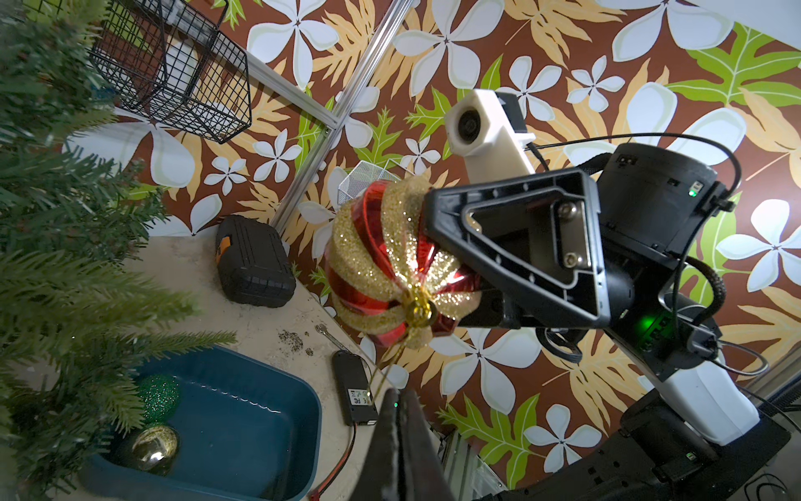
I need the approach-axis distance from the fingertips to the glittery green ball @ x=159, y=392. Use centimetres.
Approx. 15.7cm

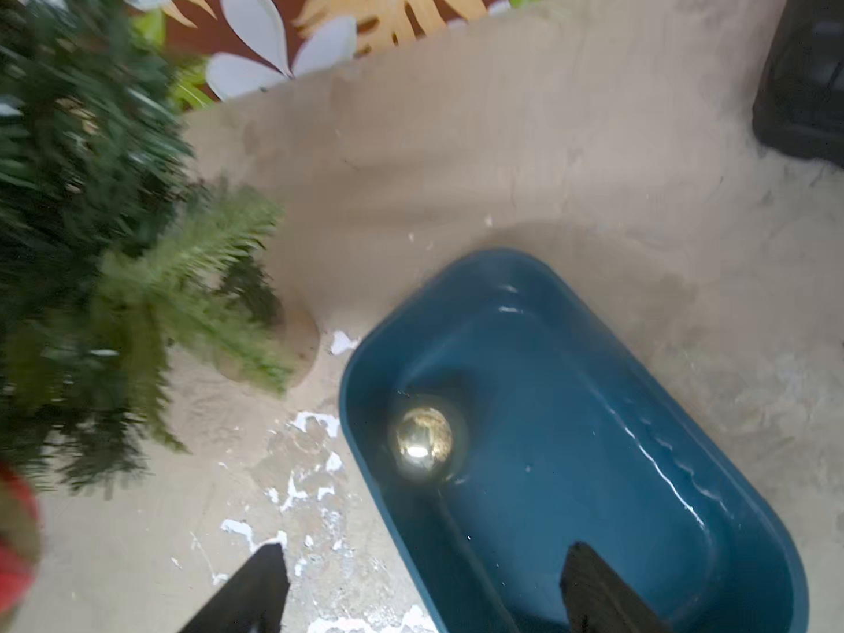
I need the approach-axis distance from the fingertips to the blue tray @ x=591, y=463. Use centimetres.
Approx. 13.7cm

